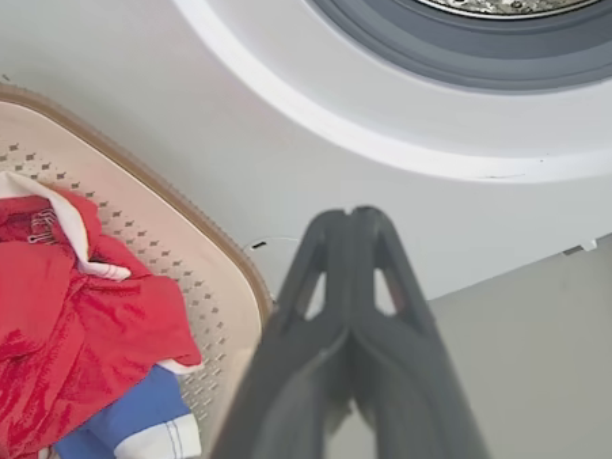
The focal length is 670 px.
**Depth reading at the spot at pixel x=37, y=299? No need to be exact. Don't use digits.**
Forty-six centimetres.

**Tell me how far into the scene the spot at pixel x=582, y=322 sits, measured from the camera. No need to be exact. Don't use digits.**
One hundred thirty-four centimetres.

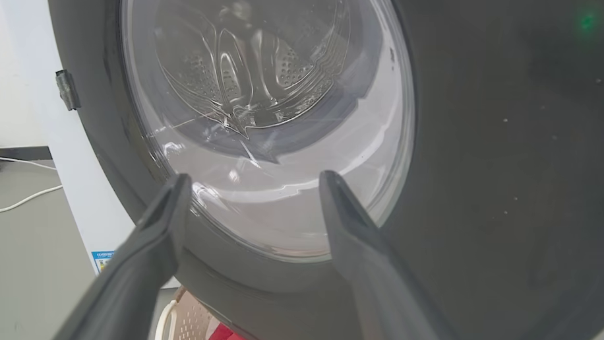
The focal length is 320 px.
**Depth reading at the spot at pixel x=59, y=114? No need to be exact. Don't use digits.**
Thirty-nine centimetres.

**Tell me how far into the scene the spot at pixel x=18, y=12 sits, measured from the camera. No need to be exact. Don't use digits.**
Thirty-two centimetres.

